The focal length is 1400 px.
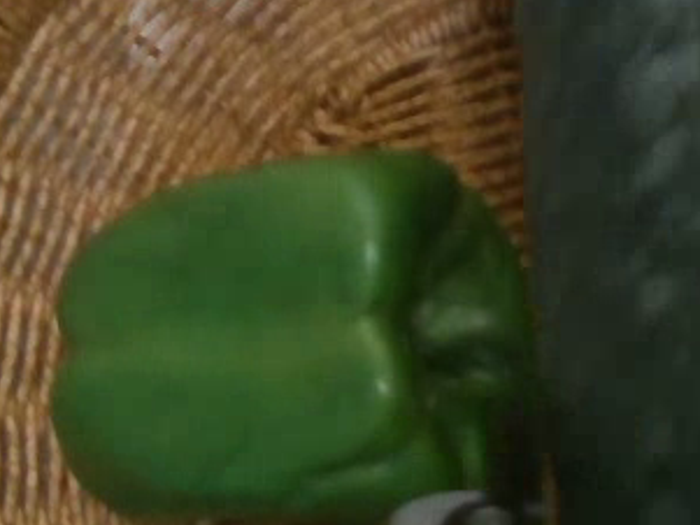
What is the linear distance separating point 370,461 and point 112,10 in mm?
127

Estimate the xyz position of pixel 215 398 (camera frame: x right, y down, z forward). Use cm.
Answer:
(-2.3, 2.3, 24.2)

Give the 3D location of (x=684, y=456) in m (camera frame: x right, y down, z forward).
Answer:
(0.037, 0.022, 0.156)

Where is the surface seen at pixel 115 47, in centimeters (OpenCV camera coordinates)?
(-5.0, -4.6, 30.4)

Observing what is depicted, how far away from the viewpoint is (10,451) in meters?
0.293

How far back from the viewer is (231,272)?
246 millimetres

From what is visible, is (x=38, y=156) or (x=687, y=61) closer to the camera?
(x=687, y=61)

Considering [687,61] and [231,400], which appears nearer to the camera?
[687,61]

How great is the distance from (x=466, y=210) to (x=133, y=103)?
3.61 inches

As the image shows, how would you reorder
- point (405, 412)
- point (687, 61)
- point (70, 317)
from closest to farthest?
point (687, 61), point (405, 412), point (70, 317)

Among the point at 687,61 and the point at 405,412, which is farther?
the point at 405,412

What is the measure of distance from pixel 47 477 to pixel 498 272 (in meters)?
0.107

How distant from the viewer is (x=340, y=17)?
0.308 meters

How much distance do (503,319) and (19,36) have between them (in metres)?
0.122

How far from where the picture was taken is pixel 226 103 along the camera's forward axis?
31.3 centimetres

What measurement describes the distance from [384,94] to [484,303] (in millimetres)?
76

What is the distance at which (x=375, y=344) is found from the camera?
9.00 inches

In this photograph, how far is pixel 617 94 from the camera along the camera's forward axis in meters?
0.153

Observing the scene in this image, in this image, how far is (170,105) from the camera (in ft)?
1.020

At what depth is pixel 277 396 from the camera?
0.772ft

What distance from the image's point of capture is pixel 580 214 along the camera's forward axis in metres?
0.158

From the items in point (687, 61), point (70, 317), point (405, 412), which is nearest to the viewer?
point (687, 61)

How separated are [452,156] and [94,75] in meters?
0.079
